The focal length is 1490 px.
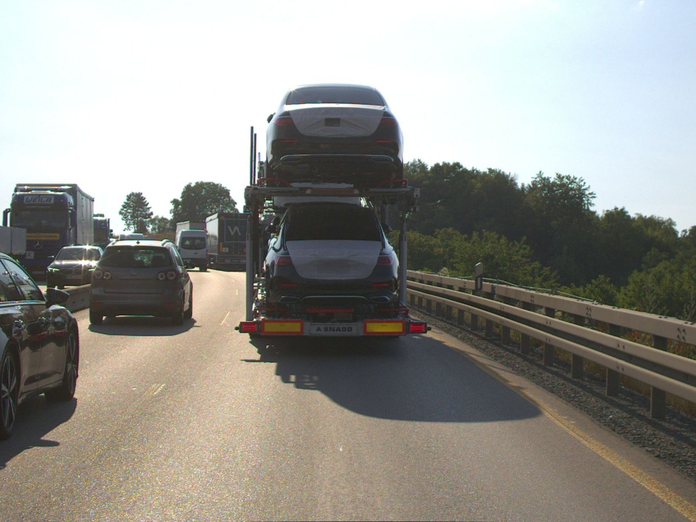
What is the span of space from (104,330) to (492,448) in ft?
48.2

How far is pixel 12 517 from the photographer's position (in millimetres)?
8297

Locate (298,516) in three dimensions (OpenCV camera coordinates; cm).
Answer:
(-28, 142, 831)

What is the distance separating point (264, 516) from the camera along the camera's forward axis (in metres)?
8.20

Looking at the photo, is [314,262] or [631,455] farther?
[314,262]

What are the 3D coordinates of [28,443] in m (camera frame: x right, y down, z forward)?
(-2.38, 1.35, 11.14)

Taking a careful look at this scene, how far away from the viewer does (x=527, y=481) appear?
986 cm

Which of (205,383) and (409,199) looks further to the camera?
(409,199)

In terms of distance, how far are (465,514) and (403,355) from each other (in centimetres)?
1189

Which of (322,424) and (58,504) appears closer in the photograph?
(58,504)

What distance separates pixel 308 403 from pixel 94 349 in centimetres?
713

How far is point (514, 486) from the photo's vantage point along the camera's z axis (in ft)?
30.7

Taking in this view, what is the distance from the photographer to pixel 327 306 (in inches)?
838

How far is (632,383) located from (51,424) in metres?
6.04

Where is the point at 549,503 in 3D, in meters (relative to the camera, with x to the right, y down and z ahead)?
(1.18, 1.41, 8.74)

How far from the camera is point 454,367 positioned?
1841cm

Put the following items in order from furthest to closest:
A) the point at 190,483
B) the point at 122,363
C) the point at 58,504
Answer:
the point at 122,363 → the point at 190,483 → the point at 58,504

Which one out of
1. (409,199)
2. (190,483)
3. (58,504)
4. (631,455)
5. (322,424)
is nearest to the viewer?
(58,504)

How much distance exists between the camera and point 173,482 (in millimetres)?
9564

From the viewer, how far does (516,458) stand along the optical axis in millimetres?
10659

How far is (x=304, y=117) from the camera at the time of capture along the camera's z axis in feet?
63.8

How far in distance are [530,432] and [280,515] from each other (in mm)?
4232

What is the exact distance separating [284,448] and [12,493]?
2.60 m
